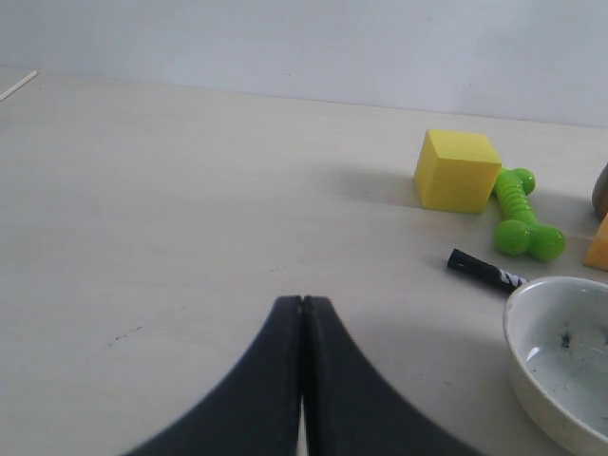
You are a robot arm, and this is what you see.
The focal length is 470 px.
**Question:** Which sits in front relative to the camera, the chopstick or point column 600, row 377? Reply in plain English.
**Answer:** No chopstick in view, so I can't say.

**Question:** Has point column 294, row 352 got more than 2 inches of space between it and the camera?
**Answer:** yes

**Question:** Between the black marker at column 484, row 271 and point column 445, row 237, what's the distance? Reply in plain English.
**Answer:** Just about 2.4 inches.

